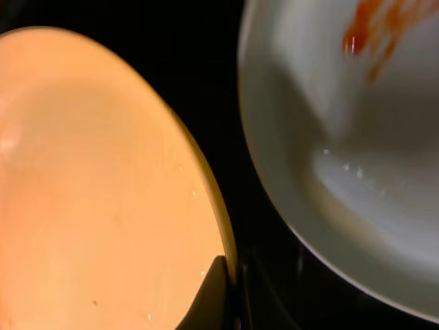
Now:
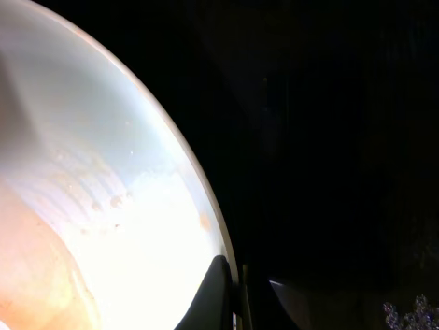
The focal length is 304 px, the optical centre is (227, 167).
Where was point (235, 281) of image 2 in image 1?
on the gripper
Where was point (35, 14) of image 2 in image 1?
out of view
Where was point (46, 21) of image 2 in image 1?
out of view
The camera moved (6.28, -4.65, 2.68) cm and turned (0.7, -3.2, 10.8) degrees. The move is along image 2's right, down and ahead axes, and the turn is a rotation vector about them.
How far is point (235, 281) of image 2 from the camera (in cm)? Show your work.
Match in image 1: it moves with the camera, so can't triangulate
Depth ≈ 9.1 cm
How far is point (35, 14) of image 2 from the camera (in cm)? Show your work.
Match in image 1: out of view, so can't triangulate
Depth ≈ 9.6 cm
